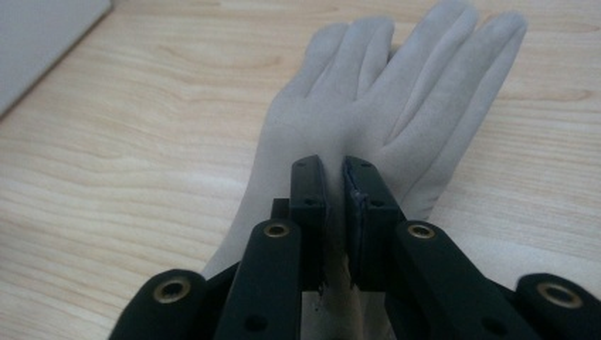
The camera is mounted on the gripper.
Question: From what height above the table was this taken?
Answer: about 13.5 centimeters

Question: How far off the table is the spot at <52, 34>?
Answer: about 1.7 centimeters

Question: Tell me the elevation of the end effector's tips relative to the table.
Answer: about 3.6 centimeters

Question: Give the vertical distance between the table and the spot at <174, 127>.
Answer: about 0.0 centimeters

